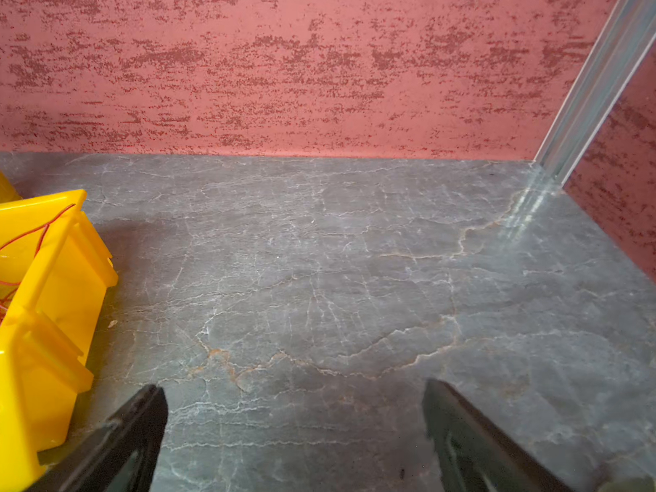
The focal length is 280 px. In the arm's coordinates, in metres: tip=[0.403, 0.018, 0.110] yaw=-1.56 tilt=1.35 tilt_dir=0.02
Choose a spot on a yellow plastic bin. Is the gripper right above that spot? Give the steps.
Yellow plastic bin: at (36, 353)
Where the gripper would land: (303, 484)
Offset right in the picture ≈ -0.140 m
Offset up in the picture ≈ 0.040 m
Picture right, in the arm's axes = (cos(yaw), sin(yaw)) = (cos(-1.56), sin(-1.56)) = (0.011, -1.000)
Picture up, in the arm's axes = (-sin(yaw), cos(yaw)) = (1.000, 0.011)
Move = offset right × picture right + offset up × picture up = -0.140 × (0.011, -1.000) + 0.040 × (1.000, 0.011) = (0.038, 0.140) m
Goal = tip + move = (0.403, 0.018) + (0.038, 0.140) = (0.441, 0.158) m
Distance to move = √(0.038² + 0.140²) = 0.145 m
Lined up (within 0.02 m)? 0.145 ≥ 0.02, so no
